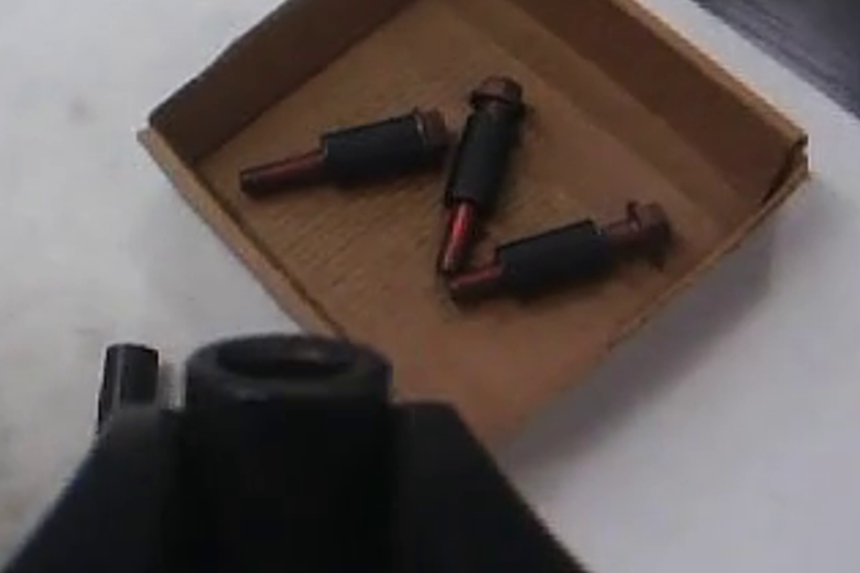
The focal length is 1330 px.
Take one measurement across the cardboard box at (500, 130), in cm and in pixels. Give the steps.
Actual size ≈ 15.4 cm
Edges: (289, 310), (642, 10)
Size in pixels = √((642 − 289)² + (310 − 10)²) = 463 px
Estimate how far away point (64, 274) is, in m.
0.473
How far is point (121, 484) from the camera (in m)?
0.098
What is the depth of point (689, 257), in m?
0.442
